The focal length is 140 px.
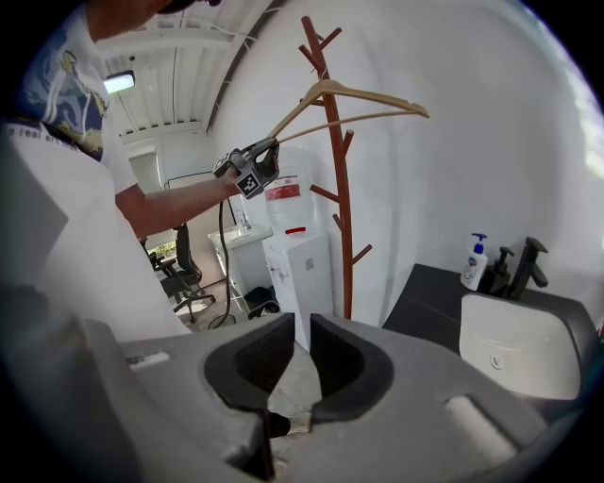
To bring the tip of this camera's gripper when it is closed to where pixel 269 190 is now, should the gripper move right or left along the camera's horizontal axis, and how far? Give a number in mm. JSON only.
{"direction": "left", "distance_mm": 165}

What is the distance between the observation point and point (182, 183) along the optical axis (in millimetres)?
1750

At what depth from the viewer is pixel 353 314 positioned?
34.26 inches

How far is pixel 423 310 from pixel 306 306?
0.613 metres

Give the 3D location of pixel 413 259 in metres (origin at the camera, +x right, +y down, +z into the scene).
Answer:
(0.445, 0.068, 0.495)

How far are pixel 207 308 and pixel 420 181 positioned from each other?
2.152 meters

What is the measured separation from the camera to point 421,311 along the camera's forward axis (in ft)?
0.955

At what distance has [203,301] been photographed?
1.571 meters

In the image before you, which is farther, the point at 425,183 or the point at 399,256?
the point at 399,256

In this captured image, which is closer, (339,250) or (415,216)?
(415,216)

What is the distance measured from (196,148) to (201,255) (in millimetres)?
1995

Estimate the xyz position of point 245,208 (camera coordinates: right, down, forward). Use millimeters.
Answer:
(-734, -430, 1697)

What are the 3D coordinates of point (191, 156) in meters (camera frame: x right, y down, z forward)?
(-2.071, -1.596, 1.968)

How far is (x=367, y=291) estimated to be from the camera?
728 millimetres

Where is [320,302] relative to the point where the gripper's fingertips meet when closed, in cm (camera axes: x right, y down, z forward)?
(11.0, 32.4, 76.0)

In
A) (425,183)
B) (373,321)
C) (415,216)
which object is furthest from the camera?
(373,321)

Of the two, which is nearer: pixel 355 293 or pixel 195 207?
pixel 195 207

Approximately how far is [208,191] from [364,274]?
2.443 ft

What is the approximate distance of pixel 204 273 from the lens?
1.997 meters

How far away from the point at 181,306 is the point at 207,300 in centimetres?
33.3

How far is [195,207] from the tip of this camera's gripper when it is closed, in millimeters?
332

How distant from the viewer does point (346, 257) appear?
44.7cm

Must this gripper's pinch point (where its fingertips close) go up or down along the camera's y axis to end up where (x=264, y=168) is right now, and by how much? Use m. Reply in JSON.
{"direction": "up", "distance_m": 0.257}

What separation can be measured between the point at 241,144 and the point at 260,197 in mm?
652

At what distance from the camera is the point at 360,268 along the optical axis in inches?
28.27

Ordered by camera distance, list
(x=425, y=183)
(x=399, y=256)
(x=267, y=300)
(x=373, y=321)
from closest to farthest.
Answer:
(x=425, y=183)
(x=399, y=256)
(x=373, y=321)
(x=267, y=300)

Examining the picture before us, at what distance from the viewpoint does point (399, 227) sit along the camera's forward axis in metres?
0.505
